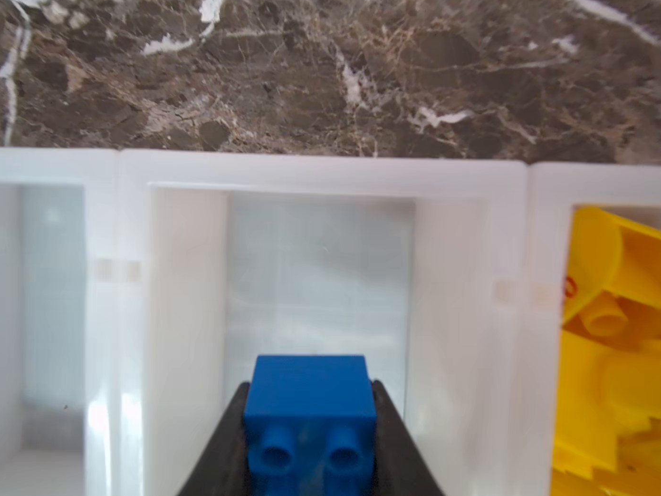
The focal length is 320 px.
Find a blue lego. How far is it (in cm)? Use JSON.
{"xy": [311, 410], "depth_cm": 7.4}
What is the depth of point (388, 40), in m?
0.17
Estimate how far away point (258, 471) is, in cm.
7.4
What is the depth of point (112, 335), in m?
0.10
